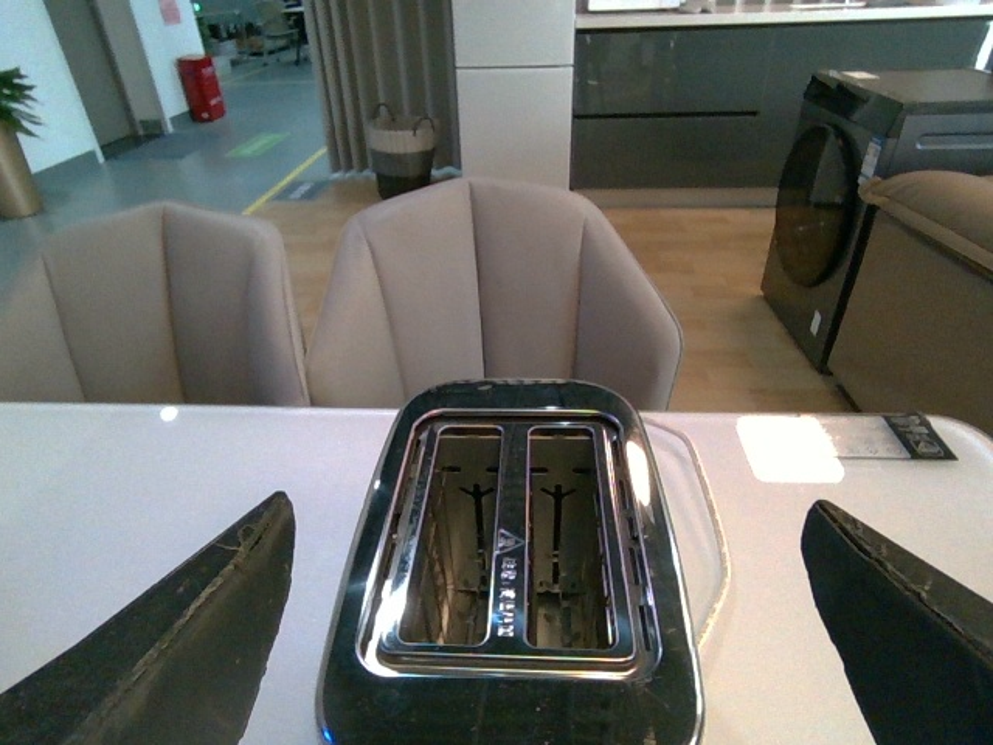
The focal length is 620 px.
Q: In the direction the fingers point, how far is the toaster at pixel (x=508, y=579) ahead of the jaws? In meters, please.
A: 0.113 meters
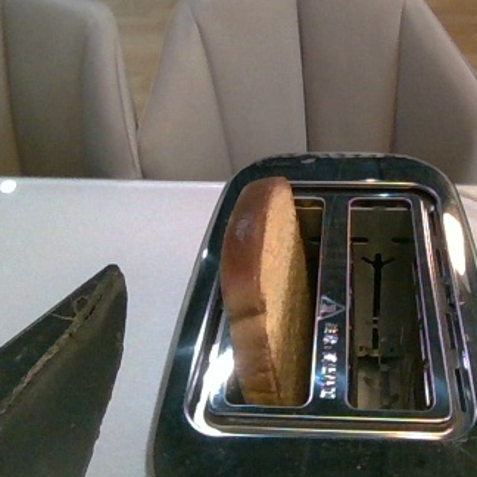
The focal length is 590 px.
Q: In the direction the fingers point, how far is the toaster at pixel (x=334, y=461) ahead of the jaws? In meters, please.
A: 0.056 meters
